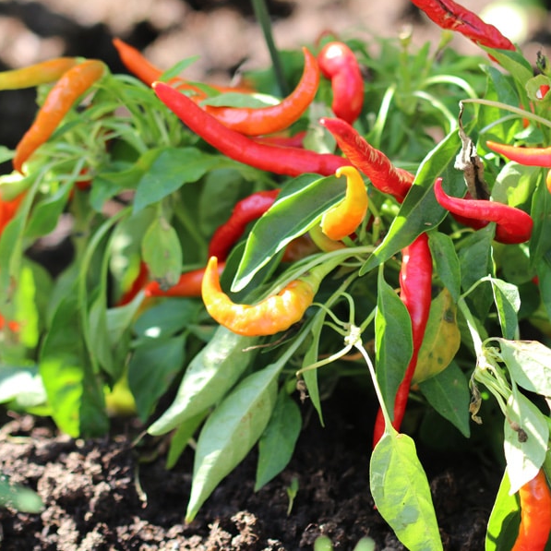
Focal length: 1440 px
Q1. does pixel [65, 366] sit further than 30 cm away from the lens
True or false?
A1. True.

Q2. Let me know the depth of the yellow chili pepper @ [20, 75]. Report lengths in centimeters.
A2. Approx. 65.4 cm.

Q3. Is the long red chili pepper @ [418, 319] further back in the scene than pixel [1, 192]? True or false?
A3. False.

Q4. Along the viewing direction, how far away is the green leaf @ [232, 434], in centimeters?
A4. Approx. 57.4 cm.

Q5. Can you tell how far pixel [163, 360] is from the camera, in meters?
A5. Approx. 0.645 m.

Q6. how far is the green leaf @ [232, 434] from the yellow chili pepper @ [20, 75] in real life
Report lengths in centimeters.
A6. Approx. 20.0 cm.

